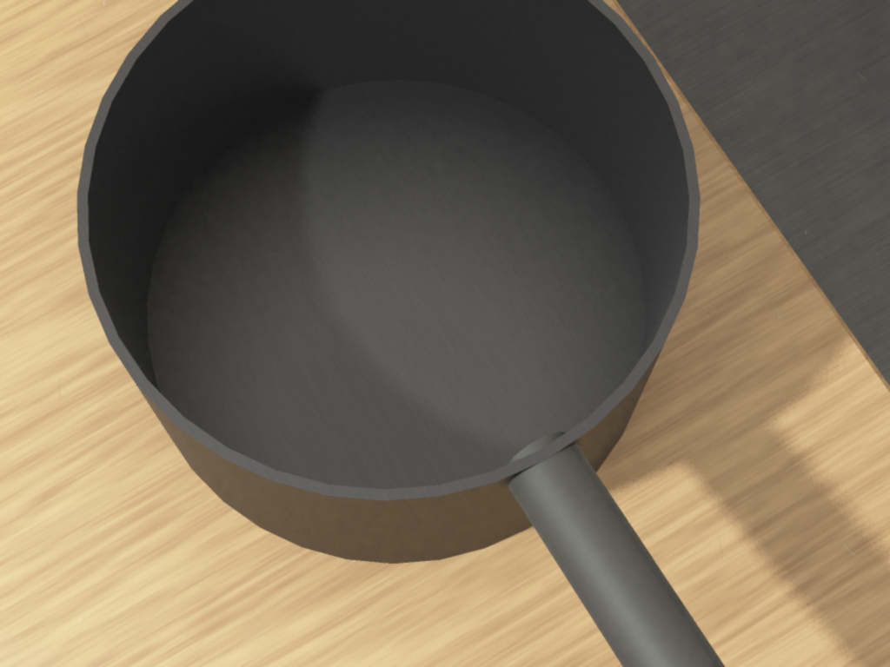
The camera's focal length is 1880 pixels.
Tell me the distance from the viewpoint to the pot at (x=402, y=274). Report lengths in cm. A rough figure will do. 60 centimetres
How far is it from the pot at (x=402, y=274) over to the point at (x=582, y=515), in cm? A rough figure will do. 15 centimetres
How far off is the point at (x=331, y=213) from whoever took this picture, in cm? A rough figure will do. 61 centimetres
depth from camera for the point at (x=578, y=604)
Report lengths in cm. A rough figure will do. 57 centimetres
Which one's further back, the point at (x=740, y=108) or the point at (x=576, y=168)? The point at (x=740, y=108)
What is the depth value of the point at (x=606, y=136), in cm? A rough figure will do. 59 centimetres
